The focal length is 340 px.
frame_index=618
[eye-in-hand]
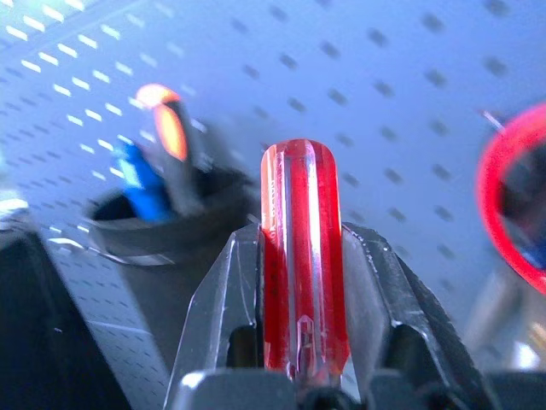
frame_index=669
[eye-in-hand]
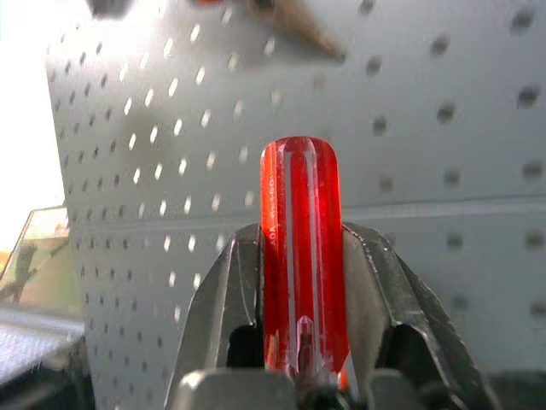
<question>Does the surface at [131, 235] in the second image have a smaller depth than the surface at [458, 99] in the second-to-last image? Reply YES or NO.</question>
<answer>NO</answer>
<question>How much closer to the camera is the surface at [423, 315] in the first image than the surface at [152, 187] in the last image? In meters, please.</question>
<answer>0.159 meters</answer>
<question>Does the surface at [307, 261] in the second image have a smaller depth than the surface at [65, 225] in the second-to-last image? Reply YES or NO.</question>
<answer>YES</answer>
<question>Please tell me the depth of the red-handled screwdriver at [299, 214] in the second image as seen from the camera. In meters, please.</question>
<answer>0.092 meters</answer>
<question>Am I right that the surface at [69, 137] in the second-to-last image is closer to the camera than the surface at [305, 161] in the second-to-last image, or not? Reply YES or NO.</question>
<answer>NO</answer>
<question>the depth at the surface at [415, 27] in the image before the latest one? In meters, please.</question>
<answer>0.155 meters</answer>
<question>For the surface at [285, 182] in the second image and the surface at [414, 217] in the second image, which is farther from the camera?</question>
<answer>the surface at [414, 217] in the second image</answer>
